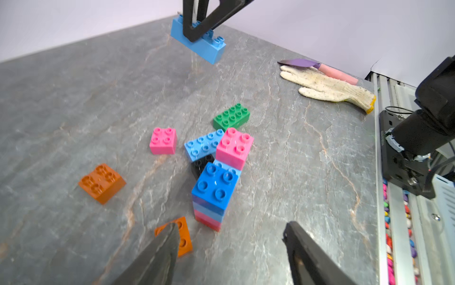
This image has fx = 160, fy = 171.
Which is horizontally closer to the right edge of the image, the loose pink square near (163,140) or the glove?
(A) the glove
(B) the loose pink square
(A)
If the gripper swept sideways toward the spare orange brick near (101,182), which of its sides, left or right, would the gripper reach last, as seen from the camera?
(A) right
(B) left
(B)
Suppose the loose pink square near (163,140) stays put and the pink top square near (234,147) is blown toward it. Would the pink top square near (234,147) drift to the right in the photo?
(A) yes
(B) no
(B)
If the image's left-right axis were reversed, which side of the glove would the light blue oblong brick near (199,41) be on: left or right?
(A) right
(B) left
(A)
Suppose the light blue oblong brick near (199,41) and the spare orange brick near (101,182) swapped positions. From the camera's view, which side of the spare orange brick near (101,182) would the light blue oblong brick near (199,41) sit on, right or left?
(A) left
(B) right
(A)
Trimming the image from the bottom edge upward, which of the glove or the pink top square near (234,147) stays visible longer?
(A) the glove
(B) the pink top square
(A)
